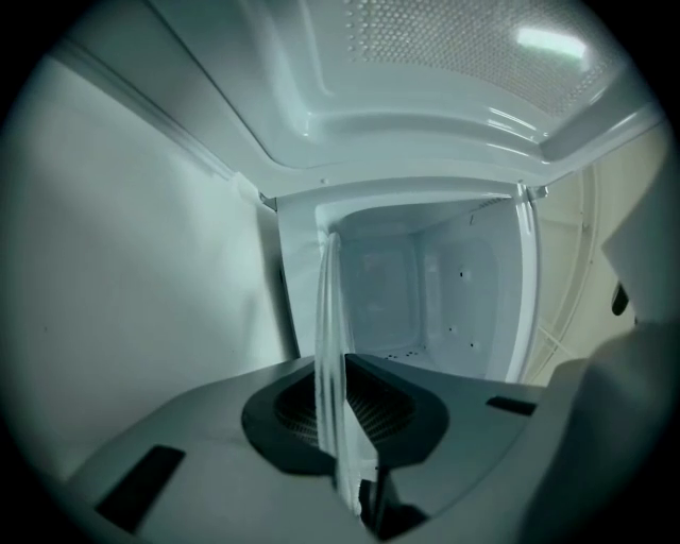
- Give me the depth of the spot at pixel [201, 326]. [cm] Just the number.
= 6.0
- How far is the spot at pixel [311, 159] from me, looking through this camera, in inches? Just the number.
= 2.5
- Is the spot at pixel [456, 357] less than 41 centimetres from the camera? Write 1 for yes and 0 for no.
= 1
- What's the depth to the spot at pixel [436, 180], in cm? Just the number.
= 9.1
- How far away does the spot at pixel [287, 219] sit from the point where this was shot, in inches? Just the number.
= 4.1
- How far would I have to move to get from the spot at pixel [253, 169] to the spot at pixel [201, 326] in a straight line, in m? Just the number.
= 0.078
